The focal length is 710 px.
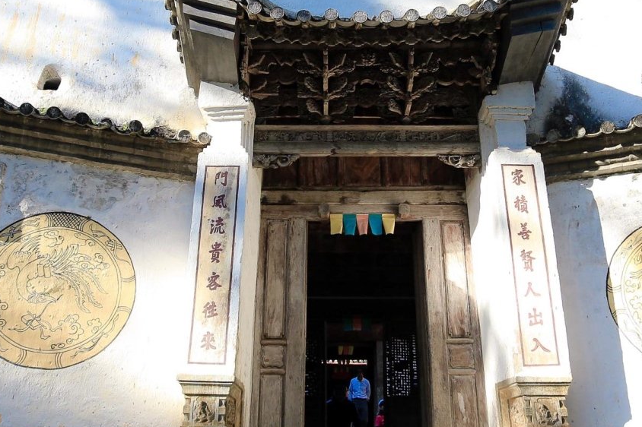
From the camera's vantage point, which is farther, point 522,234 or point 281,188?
point 281,188

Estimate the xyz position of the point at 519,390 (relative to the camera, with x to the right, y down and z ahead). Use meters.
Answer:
(1.68, 1.49, 6.07)

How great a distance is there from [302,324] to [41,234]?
2.82 meters

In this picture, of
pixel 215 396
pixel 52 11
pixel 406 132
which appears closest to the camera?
pixel 215 396

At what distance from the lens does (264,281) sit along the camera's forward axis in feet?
25.9

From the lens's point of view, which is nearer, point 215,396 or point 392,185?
point 215,396

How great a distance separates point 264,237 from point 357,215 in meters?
1.09

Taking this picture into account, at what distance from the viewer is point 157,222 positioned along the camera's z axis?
22.8 feet

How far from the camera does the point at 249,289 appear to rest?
678 centimetres

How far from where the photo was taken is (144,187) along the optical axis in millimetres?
7014

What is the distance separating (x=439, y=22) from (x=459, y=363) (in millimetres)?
3535

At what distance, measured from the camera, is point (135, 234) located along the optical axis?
6.87 m

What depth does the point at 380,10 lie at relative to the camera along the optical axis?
8832mm

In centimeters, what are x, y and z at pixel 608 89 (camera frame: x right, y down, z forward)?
(342, -149, 829)

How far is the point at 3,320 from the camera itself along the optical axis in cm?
643

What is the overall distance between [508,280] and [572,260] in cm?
83

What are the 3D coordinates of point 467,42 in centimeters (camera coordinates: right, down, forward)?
(140, -164, 664)

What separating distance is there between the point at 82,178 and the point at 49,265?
2.92 ft

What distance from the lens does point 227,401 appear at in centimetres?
596

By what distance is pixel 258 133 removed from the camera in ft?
24.3

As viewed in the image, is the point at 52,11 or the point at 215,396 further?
the point at 52,11

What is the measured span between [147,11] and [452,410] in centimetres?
594

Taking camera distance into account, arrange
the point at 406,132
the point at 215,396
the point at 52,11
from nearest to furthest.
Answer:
the point at 215,396 < the point at 406,132 < the point at 52,11
